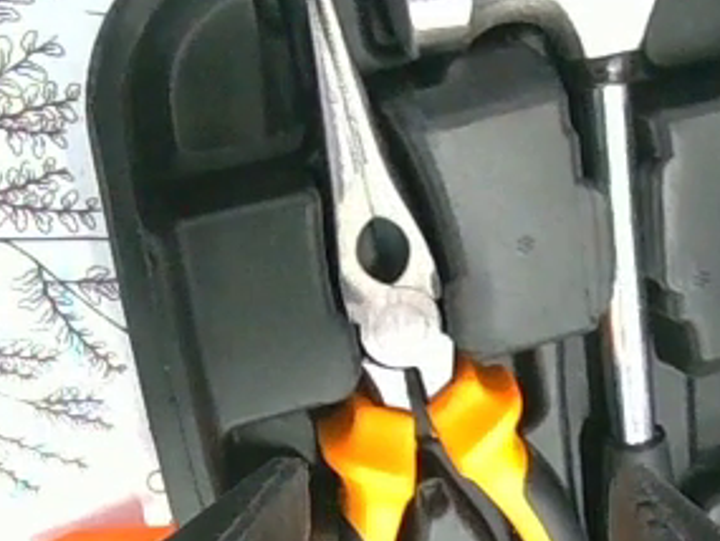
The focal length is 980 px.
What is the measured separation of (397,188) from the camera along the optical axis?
174 mm

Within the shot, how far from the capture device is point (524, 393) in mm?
197

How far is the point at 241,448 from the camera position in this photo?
0.176 metres

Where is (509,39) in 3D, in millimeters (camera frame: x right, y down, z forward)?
(27, -41, 176)

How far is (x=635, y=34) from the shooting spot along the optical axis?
172mm

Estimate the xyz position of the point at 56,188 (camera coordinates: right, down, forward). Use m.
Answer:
(-0.053, -0.014, 0.184)

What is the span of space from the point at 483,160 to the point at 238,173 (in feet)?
0.135

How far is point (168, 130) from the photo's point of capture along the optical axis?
15.5cm

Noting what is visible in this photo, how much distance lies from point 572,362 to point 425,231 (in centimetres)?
4.1

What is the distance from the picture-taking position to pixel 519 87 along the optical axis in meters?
0.169

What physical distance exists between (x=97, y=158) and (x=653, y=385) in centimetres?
11.7

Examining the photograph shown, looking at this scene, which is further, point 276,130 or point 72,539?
point 72,539

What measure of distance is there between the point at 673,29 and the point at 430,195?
2.26 inches

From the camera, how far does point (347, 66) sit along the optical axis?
0.162 metres

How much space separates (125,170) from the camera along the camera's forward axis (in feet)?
0.495

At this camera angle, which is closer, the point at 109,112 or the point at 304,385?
the point at 109,112

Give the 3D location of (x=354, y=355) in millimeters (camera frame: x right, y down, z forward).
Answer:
(-1, 15, 176)

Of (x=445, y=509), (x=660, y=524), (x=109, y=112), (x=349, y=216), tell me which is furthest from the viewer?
(x=445, y=509)

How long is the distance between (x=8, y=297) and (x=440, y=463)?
87mm

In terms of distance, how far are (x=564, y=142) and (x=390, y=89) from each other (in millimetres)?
32

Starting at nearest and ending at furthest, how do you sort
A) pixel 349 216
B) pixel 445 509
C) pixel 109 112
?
pixel 109 112 → pixel 349 216 → pixel 445 509

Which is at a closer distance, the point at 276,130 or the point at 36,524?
the point at 276,130

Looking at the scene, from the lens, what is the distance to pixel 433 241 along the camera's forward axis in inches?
7.10
